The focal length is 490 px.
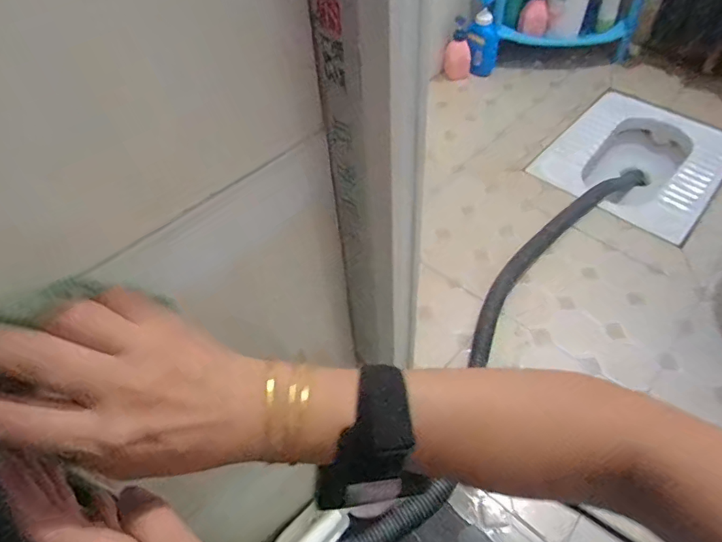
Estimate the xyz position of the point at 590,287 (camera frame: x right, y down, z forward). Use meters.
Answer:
(0.491, 0.034, 1.020)

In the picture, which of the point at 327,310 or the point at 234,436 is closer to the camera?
the point at 234,436

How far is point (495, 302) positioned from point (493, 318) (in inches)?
1.75

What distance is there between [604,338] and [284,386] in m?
0.881

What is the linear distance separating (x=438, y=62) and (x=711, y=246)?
2.896 feet

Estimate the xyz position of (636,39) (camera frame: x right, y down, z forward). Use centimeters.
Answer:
(86.9, -72.8, 149.2)

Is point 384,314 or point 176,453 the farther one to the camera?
point 384,314

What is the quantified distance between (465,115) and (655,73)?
2.336 ft

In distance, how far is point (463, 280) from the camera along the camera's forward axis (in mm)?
1010

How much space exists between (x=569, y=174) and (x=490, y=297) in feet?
1.773

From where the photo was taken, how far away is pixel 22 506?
231mm

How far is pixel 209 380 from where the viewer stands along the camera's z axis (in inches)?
9.67

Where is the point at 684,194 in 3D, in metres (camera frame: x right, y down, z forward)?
(0.855, -0.202, 1.242)

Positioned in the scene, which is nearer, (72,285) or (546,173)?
(72,285)

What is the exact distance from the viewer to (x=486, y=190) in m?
1.226

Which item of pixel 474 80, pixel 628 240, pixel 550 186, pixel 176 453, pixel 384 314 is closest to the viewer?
pixel 176 453

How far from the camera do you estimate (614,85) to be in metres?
1.513

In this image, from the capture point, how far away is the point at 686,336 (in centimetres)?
92.6

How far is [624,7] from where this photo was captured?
1.345 metres

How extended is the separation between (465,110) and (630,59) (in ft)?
2.094

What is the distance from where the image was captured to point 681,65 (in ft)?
5.526

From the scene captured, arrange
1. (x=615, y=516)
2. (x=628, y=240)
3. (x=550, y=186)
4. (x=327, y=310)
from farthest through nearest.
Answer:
(x=550, y=186) > (x=628, y=240) > (x=327, y=310) > (x=615, y=516)

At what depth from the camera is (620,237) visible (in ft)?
3.588
